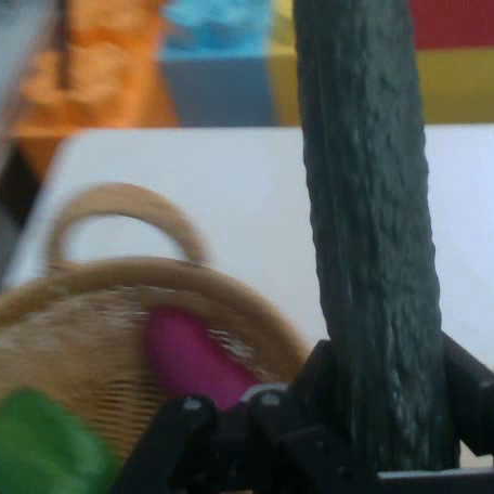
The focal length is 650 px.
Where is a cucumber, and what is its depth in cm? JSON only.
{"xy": [371, 217], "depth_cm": 15.0}
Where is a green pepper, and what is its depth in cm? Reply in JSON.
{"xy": [35, 455], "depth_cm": 35.0}
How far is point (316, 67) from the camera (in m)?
0.156
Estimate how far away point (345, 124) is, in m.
0.152
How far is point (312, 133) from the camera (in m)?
0.158
